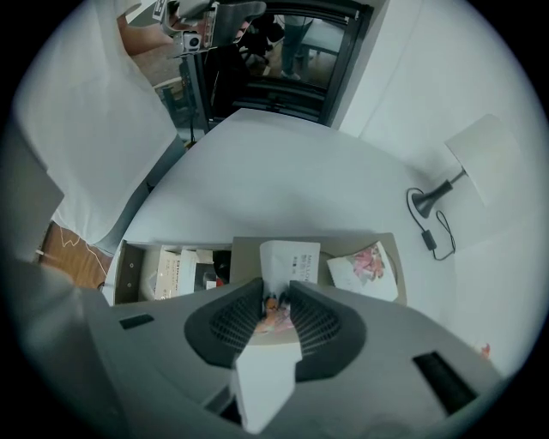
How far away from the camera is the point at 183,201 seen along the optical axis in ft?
0.764

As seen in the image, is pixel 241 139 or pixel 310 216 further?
pixel 241 139

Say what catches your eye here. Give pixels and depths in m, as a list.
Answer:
- long grey tray (248, 249): 0.142 m
- small white packet (290, 261): 0.115 m

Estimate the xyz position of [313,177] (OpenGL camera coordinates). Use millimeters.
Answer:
(92, 95, -295)

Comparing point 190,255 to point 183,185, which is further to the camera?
point 183,185

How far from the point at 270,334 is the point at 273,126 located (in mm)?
516

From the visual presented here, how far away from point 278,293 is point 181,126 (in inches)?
97.03

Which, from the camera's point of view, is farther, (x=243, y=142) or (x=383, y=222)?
(x=243, y=142)

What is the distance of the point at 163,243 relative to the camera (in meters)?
0.190

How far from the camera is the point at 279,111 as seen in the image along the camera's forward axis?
2.943 feet

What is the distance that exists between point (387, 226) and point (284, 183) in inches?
10.62

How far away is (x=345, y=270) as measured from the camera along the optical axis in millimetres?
128

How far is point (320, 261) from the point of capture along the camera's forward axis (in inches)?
5.64

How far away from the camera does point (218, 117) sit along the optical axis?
0.836m

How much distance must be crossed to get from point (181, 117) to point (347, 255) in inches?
107.68

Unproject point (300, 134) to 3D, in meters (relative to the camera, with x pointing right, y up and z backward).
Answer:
(0.085, 0.274, -0.382)

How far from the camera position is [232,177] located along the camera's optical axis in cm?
27.0

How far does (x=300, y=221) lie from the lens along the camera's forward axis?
239 mm
